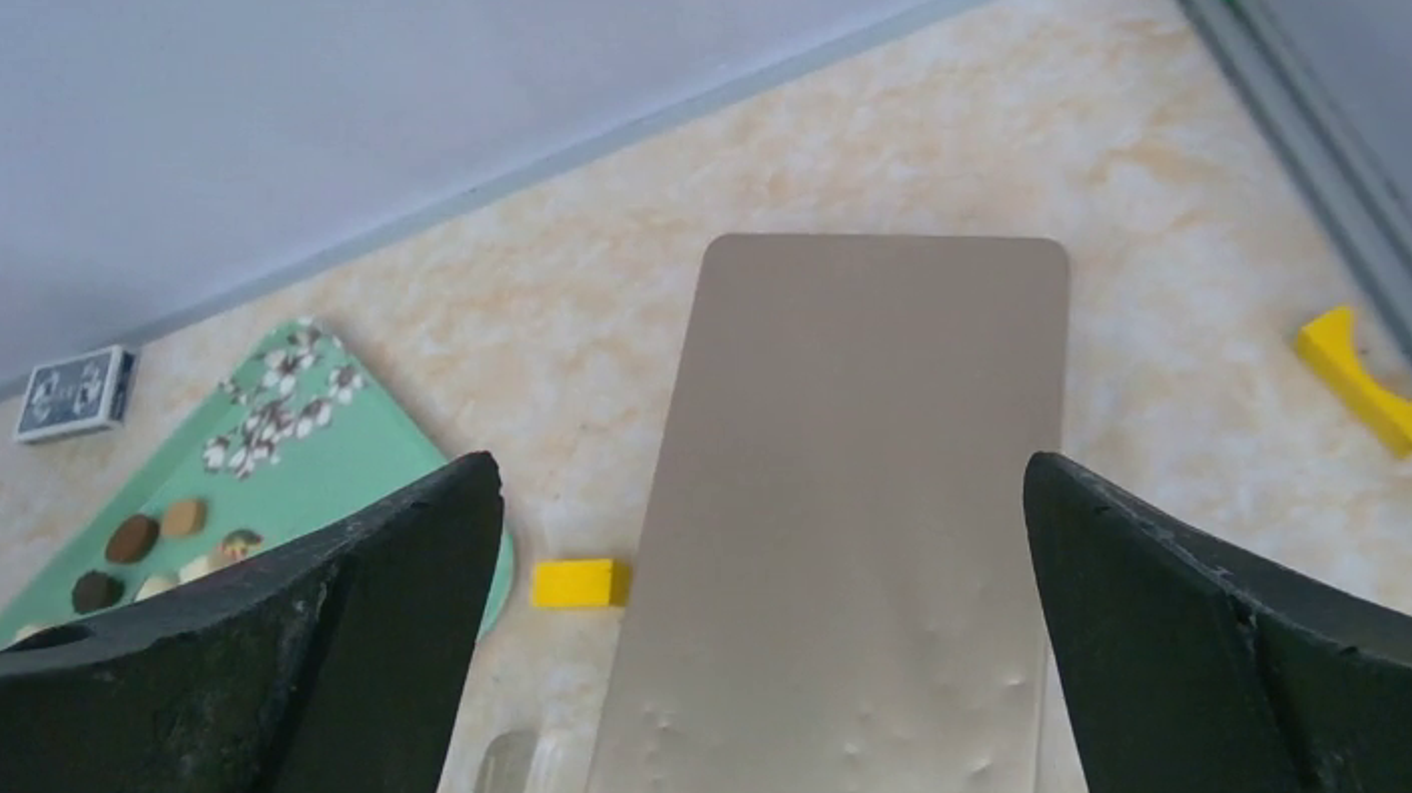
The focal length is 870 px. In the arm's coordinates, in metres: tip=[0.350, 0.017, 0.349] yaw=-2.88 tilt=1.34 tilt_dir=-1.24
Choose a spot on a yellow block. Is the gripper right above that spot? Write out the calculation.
Yellow block: pixel (1406, 423)
Spot straight below the gripper: (948, 653)
Error right in the image ≈ 0.218 m
Error up in the image ≈ 0.099 m
Image right, in the arm's axes = (cos(yaw), sin(yaw)) = (cos(-2.88), sin(-2.88)) = (-0.966, -0.259)
Image up, in the arm's axes = (-sin(yaw), cos(yaw)) = (0.259, -0.966)
Move = error right × image right + error up × image up = 0.218 × (-0.966, -0.259) + 0.099 × (0.259, -0.966) = (-0.185, -0.152) m
Goal = tip + move = (0.350, 0.017) + (-0.185, -0.152) = (0.165, -0.135) m
Distance to move = √((-0.185)² + (-0.152)²) = 0.239 m
Lined up (within 0.02 m)? 0.239 ≥ 0.02, so no
